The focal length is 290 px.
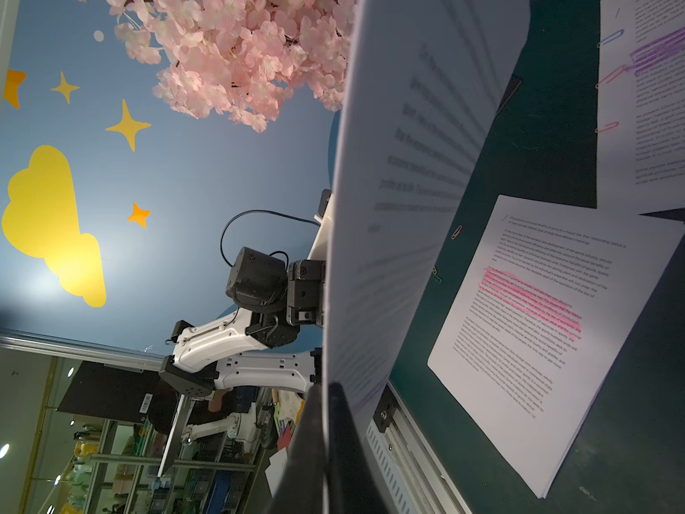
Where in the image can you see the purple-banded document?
(673, 89)

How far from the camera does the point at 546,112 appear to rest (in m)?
0.444

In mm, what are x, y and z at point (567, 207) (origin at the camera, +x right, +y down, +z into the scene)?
(284, -59, 388)

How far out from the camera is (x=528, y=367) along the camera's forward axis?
0.387 metres

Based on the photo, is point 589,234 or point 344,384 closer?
point 344,384

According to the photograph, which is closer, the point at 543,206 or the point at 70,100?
the point at 543,206

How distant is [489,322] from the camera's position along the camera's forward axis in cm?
45.0

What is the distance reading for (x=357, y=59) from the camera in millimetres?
50

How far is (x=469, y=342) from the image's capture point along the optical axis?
1.549ft

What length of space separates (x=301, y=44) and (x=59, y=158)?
0.674 metres

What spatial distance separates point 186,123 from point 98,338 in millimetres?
607

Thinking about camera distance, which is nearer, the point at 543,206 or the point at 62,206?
the point at 543,206

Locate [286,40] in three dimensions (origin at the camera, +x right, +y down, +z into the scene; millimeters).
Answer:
(-83, -294, 399)

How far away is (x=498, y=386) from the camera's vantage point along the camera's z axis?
417mm

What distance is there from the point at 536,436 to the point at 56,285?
40.82 inches

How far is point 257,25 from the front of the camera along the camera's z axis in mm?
380

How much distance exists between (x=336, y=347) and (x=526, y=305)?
0.406 metres

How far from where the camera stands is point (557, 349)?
0.364 metres
